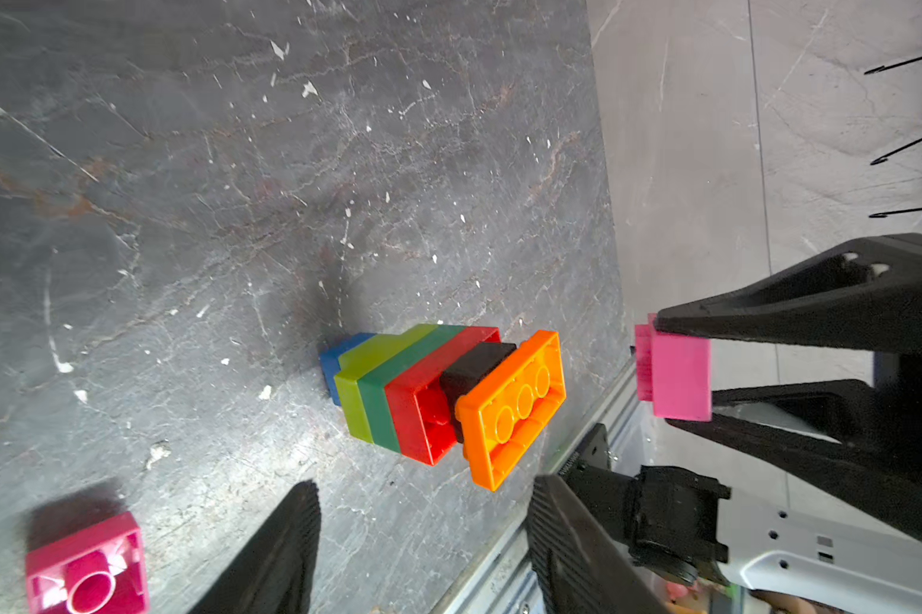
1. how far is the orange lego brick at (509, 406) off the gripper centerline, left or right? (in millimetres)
right 31
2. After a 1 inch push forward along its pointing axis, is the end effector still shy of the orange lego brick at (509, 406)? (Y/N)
Y
